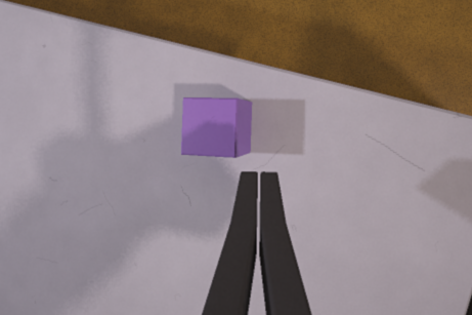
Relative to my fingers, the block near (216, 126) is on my left.
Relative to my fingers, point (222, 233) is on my left.
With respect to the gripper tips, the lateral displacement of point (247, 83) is 0.9 centimetres to the left.
